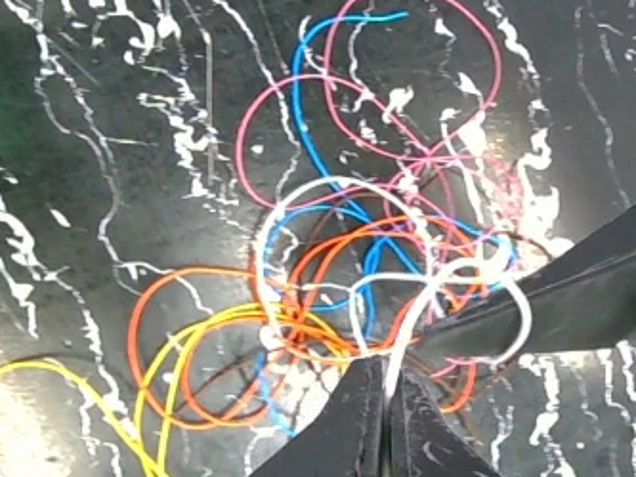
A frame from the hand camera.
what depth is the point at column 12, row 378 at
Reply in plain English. In this image, the depth of the point at column 12, row 378 is roughly 14.8 inches.
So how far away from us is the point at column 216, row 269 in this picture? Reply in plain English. As far as I can tell, the point at column 216, row 269 is 15.5 inches from the camera.
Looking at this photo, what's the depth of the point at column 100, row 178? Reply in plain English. The z-distance from the camera to the point at column 100, row 178 is 15.0 inches.
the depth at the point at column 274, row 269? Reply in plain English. The point at column 274, row 269 lies at roughly 15.7 inches from the camera.
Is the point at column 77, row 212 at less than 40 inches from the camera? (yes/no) Yes
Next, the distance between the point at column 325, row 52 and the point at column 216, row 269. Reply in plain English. The distance of the point at column 325, row 52 from the point at column 216, row 269 is about 5.0 inches.
